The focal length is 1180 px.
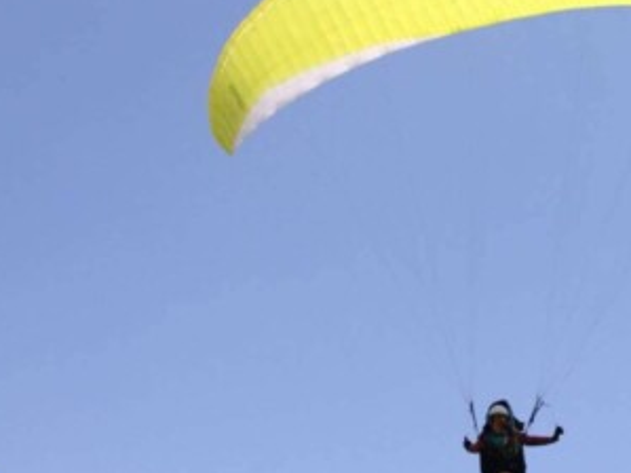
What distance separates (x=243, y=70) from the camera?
14701 millimetres

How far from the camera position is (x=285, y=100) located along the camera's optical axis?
14687 millimetres

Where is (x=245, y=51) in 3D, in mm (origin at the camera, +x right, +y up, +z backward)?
(-806, 2225, -14562)

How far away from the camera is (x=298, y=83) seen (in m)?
14.5

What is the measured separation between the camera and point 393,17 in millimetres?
13649

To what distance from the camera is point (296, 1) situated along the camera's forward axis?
1397 centimetres

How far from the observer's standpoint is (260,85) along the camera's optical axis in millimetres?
14683

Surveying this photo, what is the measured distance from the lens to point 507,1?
43.9 feet

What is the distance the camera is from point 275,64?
14391 mm

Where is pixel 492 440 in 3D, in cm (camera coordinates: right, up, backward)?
(199, -230, -1320)

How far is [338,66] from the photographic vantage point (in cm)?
1430

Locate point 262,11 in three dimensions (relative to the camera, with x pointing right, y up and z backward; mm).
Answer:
(-594, 2654, -14242)
